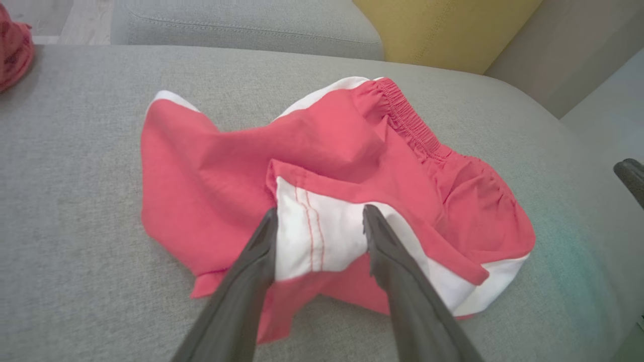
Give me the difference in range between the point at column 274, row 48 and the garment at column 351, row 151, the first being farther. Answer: ~30.5 centimeters
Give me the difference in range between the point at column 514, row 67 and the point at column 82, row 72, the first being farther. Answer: ~43.4 centimeters
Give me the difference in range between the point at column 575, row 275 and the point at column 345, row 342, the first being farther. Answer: ~9.3 centimeters
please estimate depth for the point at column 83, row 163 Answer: ~16.1 centimeters
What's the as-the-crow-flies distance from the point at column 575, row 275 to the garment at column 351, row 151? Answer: ~28.0 centimeters
